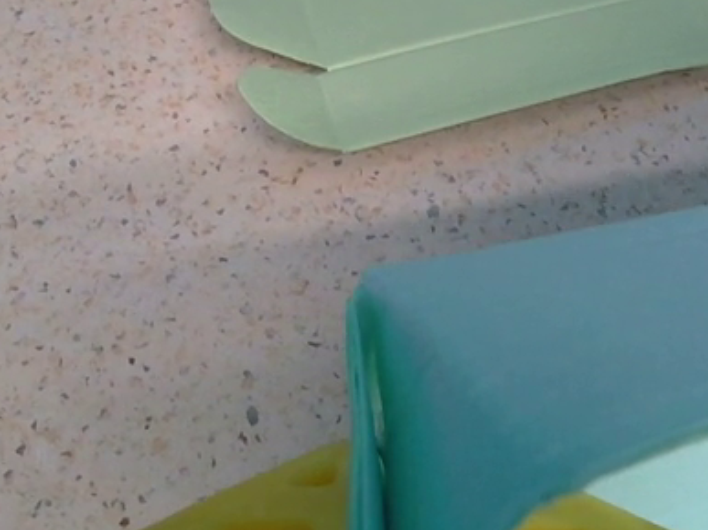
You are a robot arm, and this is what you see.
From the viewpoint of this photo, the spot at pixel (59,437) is 0.205 metres away.
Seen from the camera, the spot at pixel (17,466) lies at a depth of 0.202 metres.
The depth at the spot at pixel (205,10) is 0.297 metres.
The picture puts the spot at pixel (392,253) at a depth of 0.225 metres.
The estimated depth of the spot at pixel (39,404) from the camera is 0.211 metres.
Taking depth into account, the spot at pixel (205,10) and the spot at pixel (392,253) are 0.146 metres apart.
